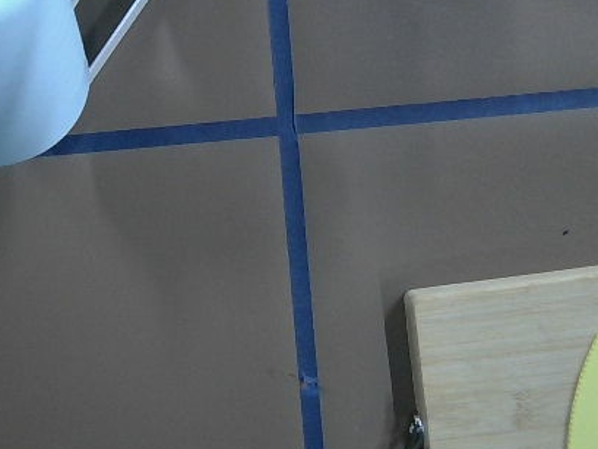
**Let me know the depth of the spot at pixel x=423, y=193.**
Roughly 35.4 centimeters from the viewpoint.

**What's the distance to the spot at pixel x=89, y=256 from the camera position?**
34.4 centimeters or so.

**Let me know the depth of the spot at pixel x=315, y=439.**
It's 36.2 centimeters away.

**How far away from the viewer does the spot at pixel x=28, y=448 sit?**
Looks like 35.0 centimeters.

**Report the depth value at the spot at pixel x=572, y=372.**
Close to 35.5 centimeters.

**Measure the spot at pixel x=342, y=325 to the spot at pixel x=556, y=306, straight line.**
Close to 10.5 centimeters.

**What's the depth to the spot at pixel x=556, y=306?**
Roughly 35.2 centimeters.

